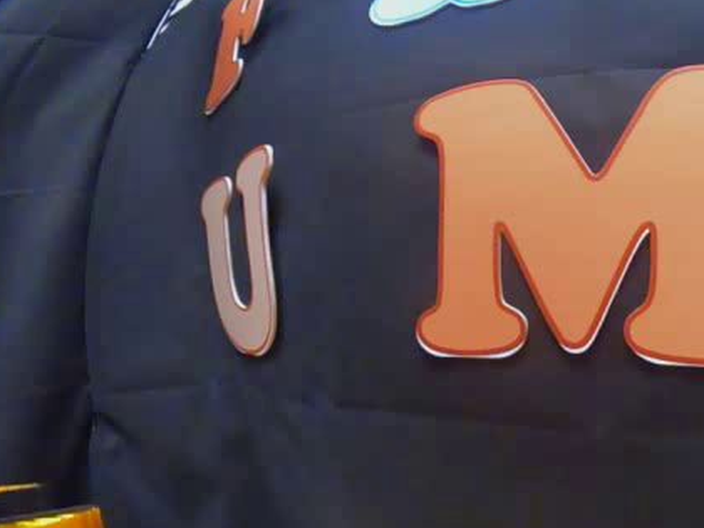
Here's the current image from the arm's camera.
Q: distance between pixel (374,490) and pixel (672,232)? Report lengths in centimetres. Reply in plain English.
Straight line: 44.3 centimeters.
What's the length of the vector from pixel (285,82) to pixel (627,331)? Report lengths in centimetres. Reply in plain English.
56.9 centimeters or so.
Compute the norm of the vector from pixel (520,77) to pixel (185,518). Report lengths in centimetres. Reply in plain English.
Approximately 83.8 centimeters.
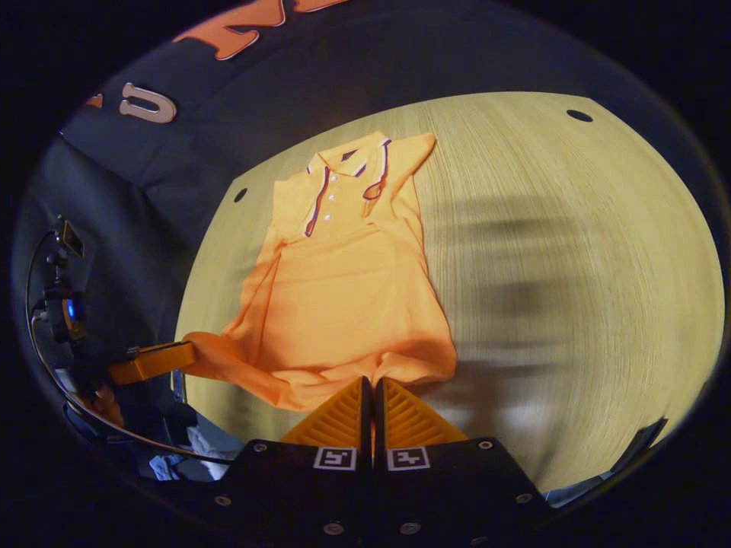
Q: distance between pixel (434,224) and pixel (392,403)? Report lengths in centimetres. Reply in plain English.
Straight line: 21.4 centimeters.
What's the length of the vector from pixel (417,240) to pixel (555,173)? Report lengths in centimetres. Reply in plain English.
21.3 centimeters or so.
Compute the norm of the vector from pixel (375,415) to pixel (360,141). Report lengths in centimetres. Reply in plain English.
Approximately 46.9 centimeters.
